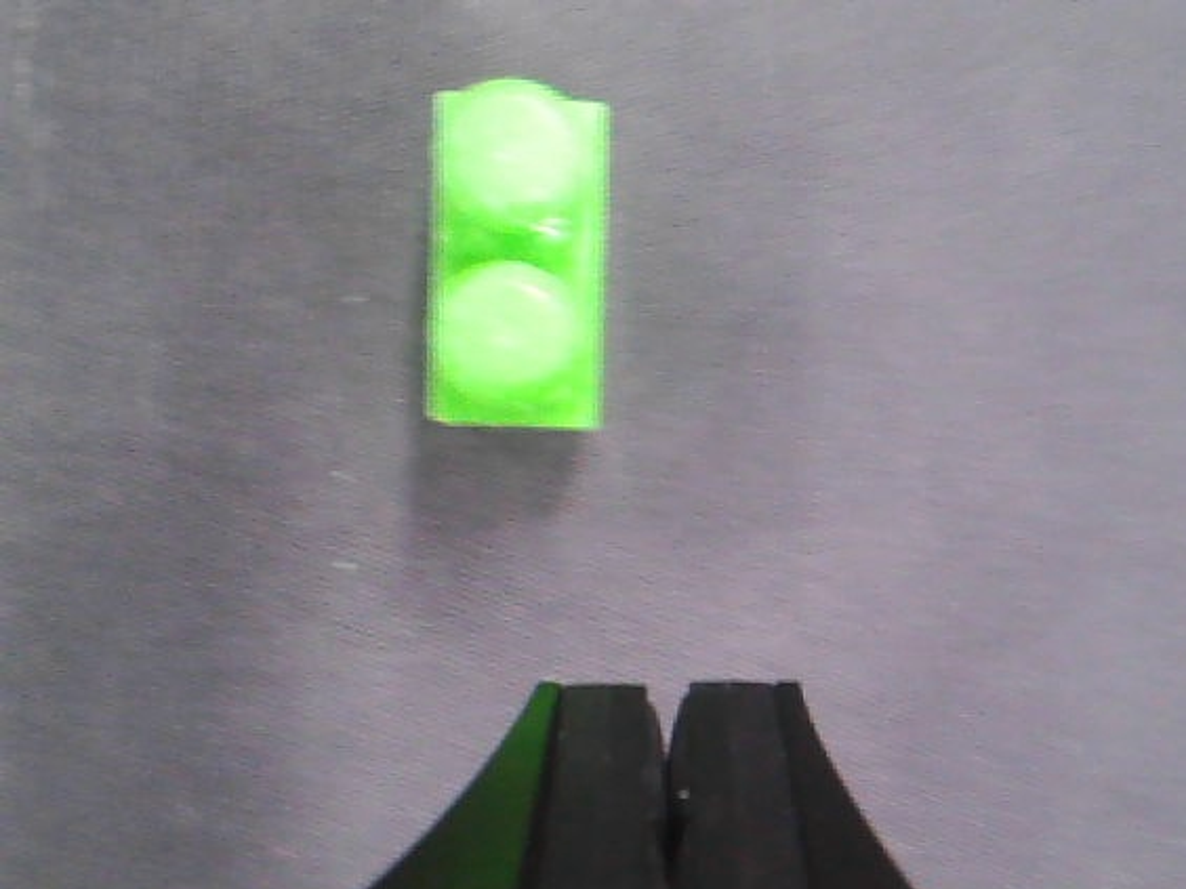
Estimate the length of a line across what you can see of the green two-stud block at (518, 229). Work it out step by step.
Actual size ≈ 6.4 cm
Opposite edges: (513, 426), (522, 80)
Size in pixels = sqrt((522 - 513)^2 + (426 - 80)^2) = 346 px
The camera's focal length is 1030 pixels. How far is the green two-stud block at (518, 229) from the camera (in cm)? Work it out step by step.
Depth = focal length * actual size / size in pixels = 1030 * 6.4 / 346 = 19.1 cm
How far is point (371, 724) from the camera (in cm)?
22.5
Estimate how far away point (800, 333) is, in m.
0.224
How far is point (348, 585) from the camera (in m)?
0.223
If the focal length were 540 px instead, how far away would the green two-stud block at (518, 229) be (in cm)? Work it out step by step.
Depth = focal length * actual size / size in pixels = 540 * 6.4 / 346 = 10.0 cm
